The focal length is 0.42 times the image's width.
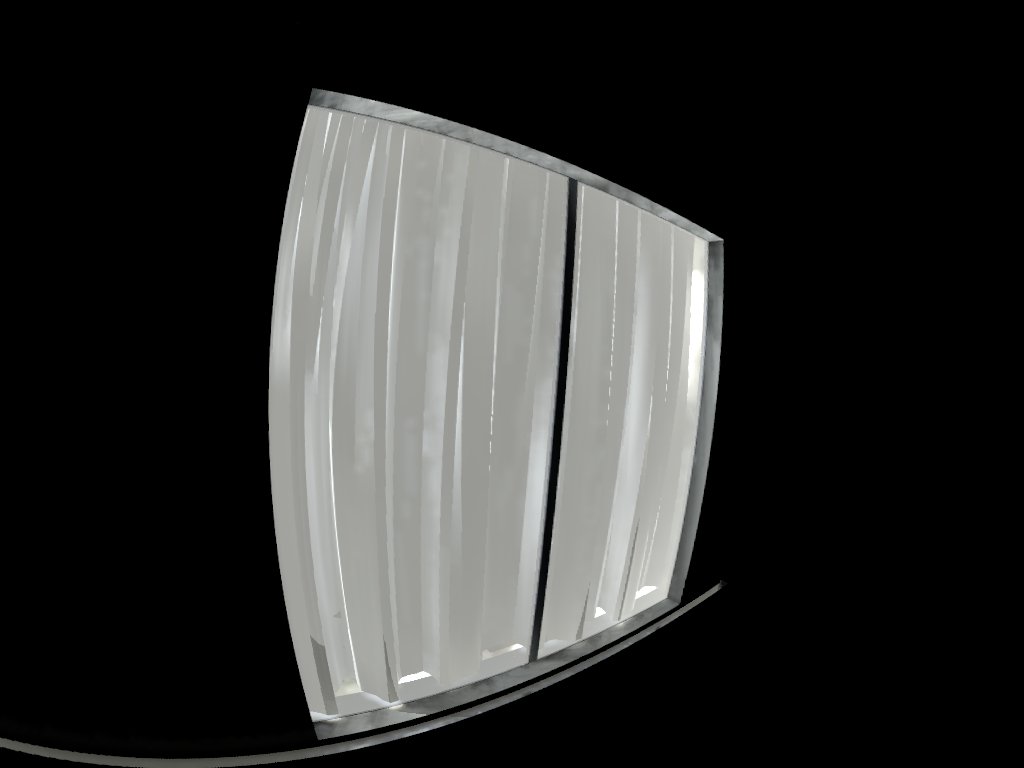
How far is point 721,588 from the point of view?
8.415 ft

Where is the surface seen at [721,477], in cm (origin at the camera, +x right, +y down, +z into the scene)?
(130.0, 58.0, 238.2)

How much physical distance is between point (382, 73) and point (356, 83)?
0.323ft

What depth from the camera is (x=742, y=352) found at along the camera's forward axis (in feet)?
7.808

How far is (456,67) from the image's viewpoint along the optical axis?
1.188 metres

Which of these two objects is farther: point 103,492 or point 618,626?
point 618,626

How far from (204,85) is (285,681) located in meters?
1.877

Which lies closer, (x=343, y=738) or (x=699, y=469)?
(x=343, y=738)

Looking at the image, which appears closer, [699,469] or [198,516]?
[198,516]

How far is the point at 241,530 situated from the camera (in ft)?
3.233

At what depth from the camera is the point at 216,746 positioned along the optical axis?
0.879 m

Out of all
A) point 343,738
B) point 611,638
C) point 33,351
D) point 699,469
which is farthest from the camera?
point 699,469

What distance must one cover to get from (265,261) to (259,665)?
1.257m

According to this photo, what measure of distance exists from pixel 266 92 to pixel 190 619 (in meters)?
1.568

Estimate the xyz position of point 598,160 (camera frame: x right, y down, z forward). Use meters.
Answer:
(0.359, -0.927, 1.576)

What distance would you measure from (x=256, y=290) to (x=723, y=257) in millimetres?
2296

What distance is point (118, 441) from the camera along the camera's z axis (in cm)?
77.4

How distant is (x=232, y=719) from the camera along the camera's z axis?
3.052 feet

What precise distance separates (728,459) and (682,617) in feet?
3.475

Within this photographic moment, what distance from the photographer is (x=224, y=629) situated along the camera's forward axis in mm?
945

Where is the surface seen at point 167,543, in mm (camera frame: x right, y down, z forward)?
(-962, 445, 856)

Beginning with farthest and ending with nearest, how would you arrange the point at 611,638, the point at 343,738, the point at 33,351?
the point at 611,638 > the point at 343,738 > the point at 33,351

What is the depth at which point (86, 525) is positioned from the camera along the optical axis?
0.707 meters
